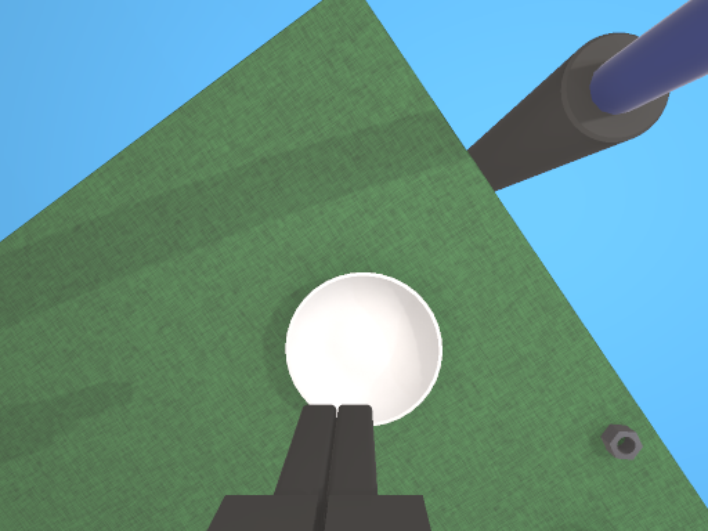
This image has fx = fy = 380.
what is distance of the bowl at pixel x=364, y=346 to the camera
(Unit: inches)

13.8 in

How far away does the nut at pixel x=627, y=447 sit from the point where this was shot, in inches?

13.6 in

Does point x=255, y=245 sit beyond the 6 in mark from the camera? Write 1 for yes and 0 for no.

1

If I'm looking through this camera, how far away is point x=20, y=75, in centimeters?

102.5 cm

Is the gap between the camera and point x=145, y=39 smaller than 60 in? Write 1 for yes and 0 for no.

1

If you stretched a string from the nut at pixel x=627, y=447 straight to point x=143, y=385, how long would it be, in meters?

0.458 m

